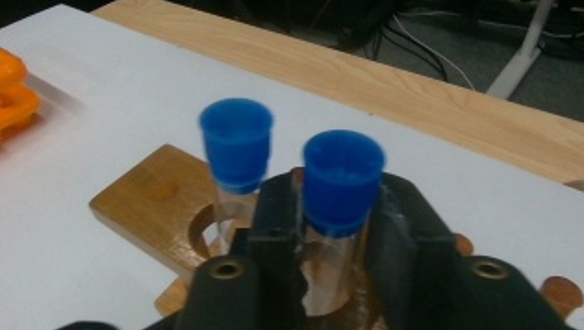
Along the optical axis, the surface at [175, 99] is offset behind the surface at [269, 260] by 249 millimeters.
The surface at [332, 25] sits 1509 millimeters from the camera.
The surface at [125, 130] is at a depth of 295 millimeters.
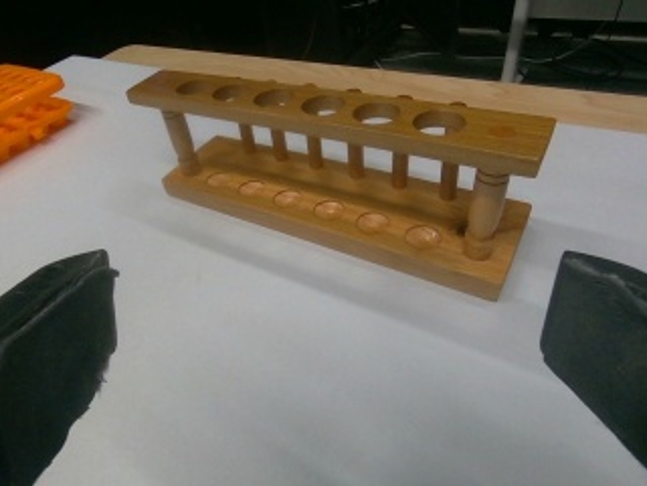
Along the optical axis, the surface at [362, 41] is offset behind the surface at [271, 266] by 1552 millimeters.
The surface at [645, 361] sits 70 millimeters from the camera.
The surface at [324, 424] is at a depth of 193 millimeters.
